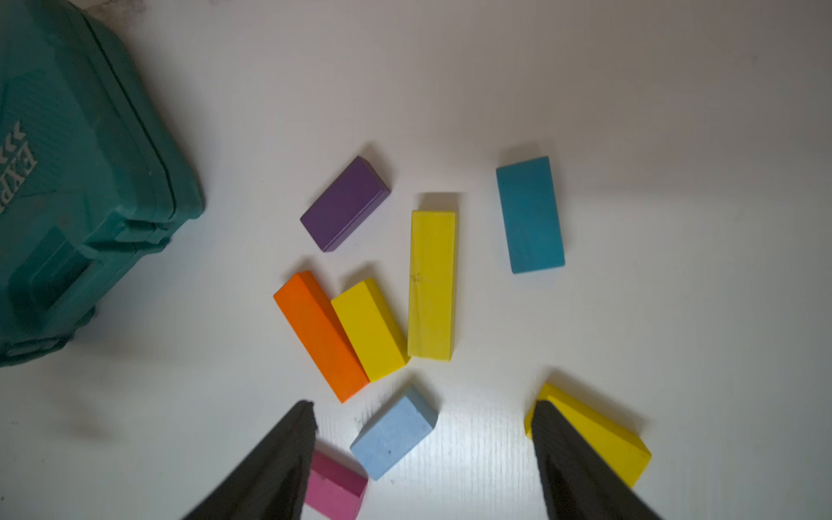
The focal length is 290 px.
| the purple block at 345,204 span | 6.2 centimeters |
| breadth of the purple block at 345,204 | 3.3 centimeters |
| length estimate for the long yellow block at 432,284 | 9.0 centimeters |
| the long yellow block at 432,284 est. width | 2.9 centimeters |
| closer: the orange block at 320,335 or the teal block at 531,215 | the teal block |
